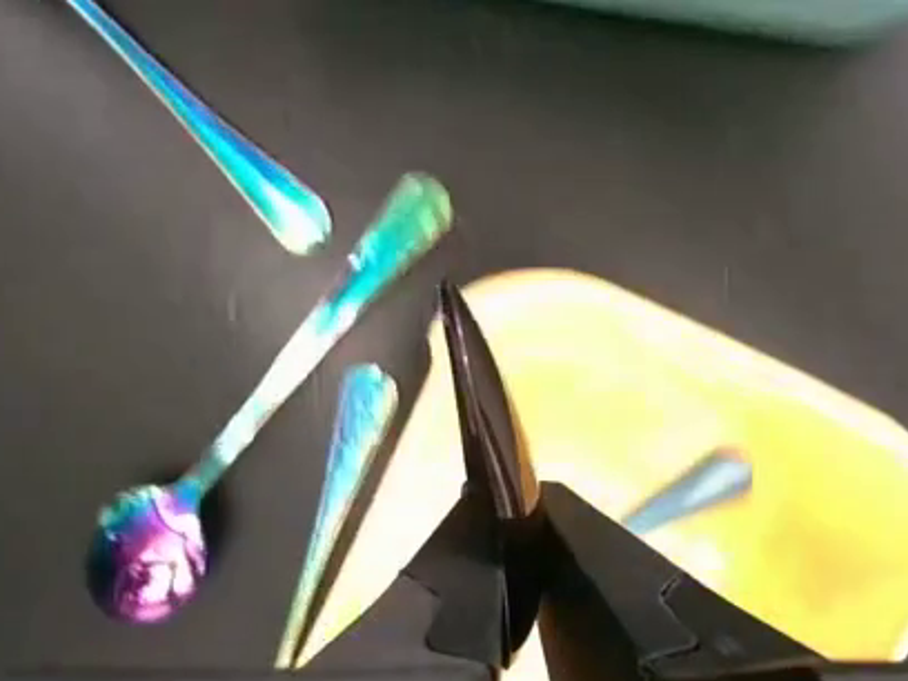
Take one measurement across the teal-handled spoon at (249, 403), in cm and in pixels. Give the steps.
True size ~ 19.8 cm
Endpoints: (107, 609), (410, 174)
Size in pixels = sqrt((410 - 107)**2 + (609 - 174)**2) = 530 px
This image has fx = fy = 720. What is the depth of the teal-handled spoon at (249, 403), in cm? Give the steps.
Depth = focal length * true size / size in pixels = 720 * 19.8 / 530 = 26.9 cm
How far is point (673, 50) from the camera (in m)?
0.248
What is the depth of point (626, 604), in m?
0.068
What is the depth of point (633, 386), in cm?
25.8
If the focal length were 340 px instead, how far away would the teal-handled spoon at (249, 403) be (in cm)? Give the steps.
Depth = focal length * true size / size in pixels = 340 * 19.8 / 530 = 12.7 cm
